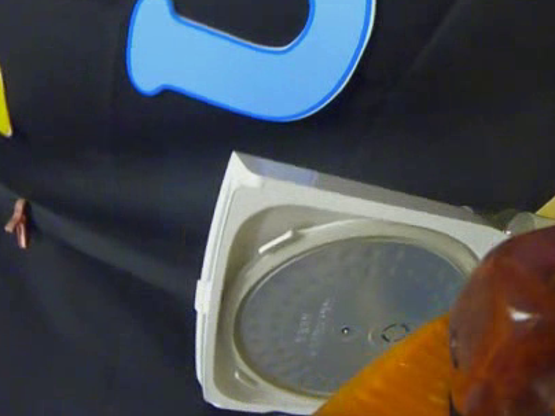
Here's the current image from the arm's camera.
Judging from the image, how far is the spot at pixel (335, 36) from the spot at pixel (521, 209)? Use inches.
15.7in

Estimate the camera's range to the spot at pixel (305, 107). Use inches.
21.2in

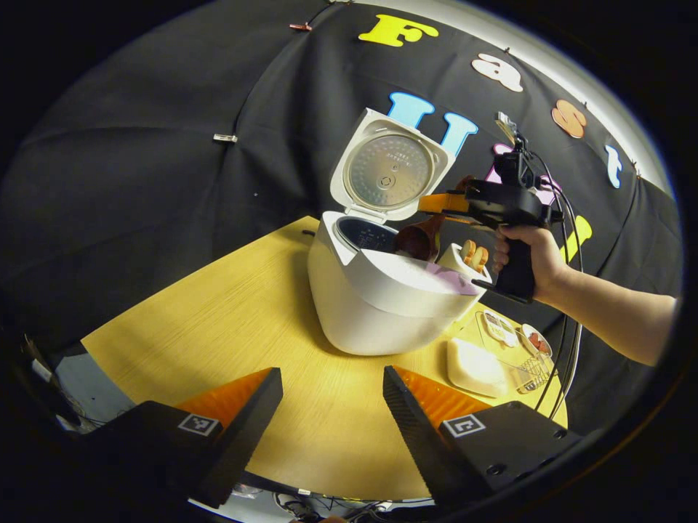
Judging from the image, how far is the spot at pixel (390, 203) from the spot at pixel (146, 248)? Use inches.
30.5in

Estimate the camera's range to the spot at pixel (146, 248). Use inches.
22.0in

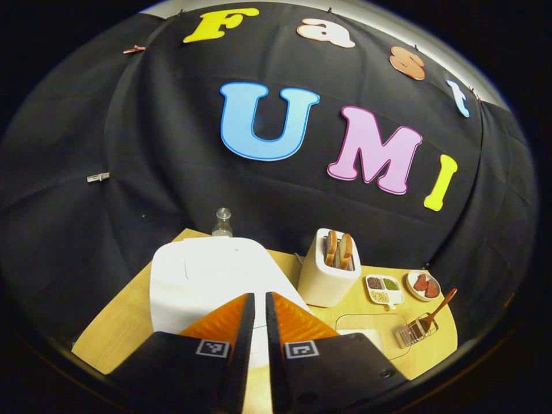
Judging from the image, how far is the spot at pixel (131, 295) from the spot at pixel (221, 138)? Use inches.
23.8in

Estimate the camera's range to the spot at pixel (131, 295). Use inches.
12.2in

